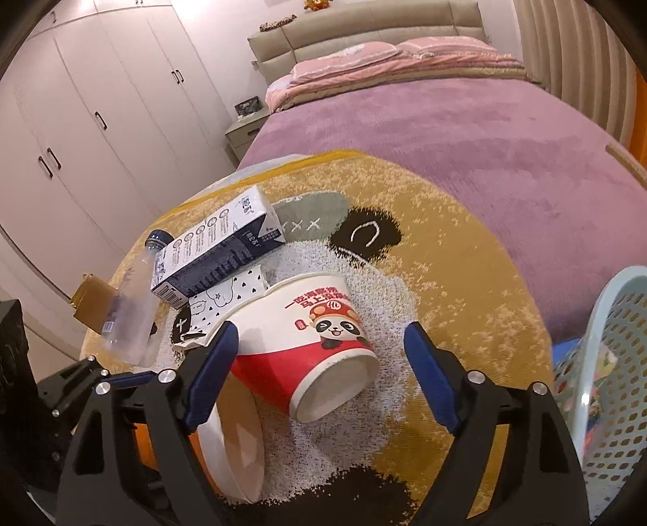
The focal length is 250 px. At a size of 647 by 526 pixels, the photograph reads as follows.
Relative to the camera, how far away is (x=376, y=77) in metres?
1.068

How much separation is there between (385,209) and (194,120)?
6.339 ft

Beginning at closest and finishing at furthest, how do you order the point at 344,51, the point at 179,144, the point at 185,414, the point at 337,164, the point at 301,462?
the point at 185,414
the point at 301,462
the point at 337,164
the point at 344,51
the point at 179,144

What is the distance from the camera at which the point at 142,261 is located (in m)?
0.220

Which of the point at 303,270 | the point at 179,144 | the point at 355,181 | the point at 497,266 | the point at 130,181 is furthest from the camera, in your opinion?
the point at 179,144

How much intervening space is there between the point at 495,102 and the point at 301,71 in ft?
3.572

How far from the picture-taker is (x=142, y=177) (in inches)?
40.87

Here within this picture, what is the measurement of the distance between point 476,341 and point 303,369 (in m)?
0.095

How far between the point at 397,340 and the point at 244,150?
213.9 centimetres

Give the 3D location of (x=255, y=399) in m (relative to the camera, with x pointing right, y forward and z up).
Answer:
(-0.044, 0.138, -0.087)

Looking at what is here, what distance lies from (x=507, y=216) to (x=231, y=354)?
489 millimetres

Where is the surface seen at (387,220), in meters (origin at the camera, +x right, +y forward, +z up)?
(0.049, 0.188, 0.033)

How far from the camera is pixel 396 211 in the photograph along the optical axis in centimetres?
18.9

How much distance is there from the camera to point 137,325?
18.7cm

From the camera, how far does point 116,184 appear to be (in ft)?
2.824

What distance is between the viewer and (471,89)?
81.9 cm

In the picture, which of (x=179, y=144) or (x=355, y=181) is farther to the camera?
(x=179, y=144)

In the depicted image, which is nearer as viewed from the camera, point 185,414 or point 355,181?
point 185,414

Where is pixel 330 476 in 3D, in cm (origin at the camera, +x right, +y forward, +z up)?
(0.4, 9.8, -11.5)

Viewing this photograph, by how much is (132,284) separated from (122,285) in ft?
0.065

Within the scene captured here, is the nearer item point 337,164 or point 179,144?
point 337,164

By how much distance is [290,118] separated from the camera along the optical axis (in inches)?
42.55

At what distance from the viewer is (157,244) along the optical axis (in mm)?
241
